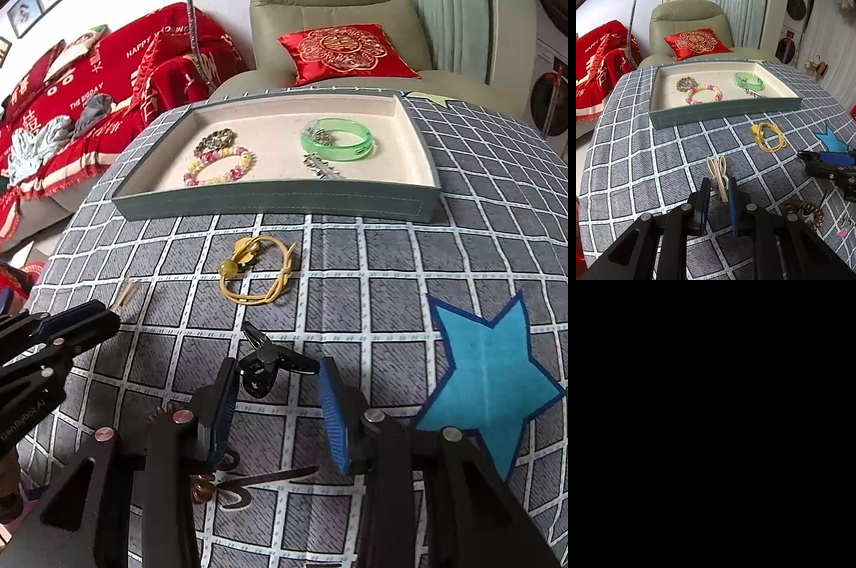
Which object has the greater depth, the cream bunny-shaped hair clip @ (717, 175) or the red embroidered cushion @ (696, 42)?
the red embroidered cushion
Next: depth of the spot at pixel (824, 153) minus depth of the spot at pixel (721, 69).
-8.1 in
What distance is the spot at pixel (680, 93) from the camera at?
9.8 in
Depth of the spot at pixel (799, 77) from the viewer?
16.9 in
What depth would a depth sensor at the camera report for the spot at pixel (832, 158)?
5.1 in
